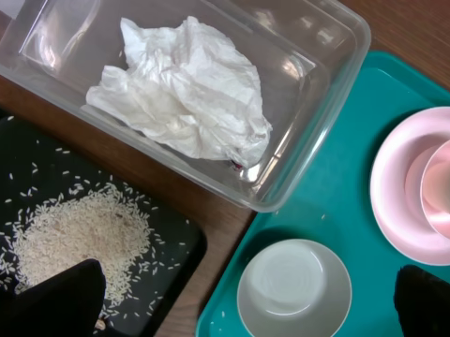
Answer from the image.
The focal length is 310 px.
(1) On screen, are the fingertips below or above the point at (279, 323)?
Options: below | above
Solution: above
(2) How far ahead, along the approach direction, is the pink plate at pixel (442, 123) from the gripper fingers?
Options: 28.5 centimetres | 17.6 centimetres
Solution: 28.5 centimetres
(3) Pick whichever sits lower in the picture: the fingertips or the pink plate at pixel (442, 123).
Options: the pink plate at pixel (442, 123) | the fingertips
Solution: the fingertips
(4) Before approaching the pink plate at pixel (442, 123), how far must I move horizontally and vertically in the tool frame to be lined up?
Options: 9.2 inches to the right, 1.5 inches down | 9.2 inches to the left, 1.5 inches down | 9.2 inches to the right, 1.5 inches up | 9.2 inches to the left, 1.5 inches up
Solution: 9.2 inches to the right, 1.5 inches down
